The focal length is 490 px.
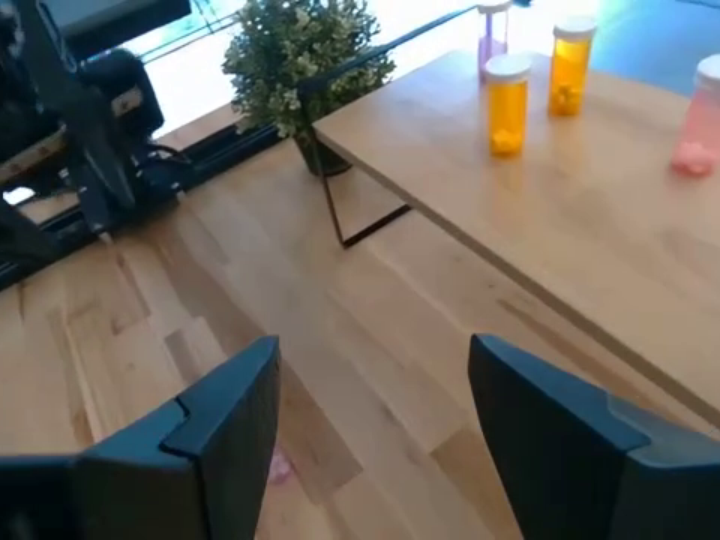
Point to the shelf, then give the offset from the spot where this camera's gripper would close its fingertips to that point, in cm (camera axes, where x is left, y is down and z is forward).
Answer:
(569, 195), offset (-12.1, -6.4, 19.1)

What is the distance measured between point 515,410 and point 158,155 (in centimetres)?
67.6

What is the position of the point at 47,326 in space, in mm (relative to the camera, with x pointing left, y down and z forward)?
(346, 62, 517)

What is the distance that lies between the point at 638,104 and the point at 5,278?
2.232 ft

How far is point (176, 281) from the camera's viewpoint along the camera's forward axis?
0.53 meters

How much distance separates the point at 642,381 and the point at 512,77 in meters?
0.24

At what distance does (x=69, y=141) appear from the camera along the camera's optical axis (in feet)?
0.99

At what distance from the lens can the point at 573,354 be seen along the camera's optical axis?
1.288 feet

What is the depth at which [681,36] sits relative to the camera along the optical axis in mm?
2281

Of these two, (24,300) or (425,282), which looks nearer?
(425,282)

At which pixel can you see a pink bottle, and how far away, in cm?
(713,117), 26.6 cm

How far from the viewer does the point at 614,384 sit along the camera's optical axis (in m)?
0.37

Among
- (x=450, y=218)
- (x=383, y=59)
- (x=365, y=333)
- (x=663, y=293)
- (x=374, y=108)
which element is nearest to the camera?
(x=663, y=293)

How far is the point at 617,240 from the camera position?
0.27 meters

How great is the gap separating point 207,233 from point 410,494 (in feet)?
1.25

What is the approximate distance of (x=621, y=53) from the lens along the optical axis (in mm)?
2277

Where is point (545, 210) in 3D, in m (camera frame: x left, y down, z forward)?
(-0.110, -0.035, 0.294)

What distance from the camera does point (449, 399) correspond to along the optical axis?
1.258 feet

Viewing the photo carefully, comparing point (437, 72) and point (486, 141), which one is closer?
point (486, 141)
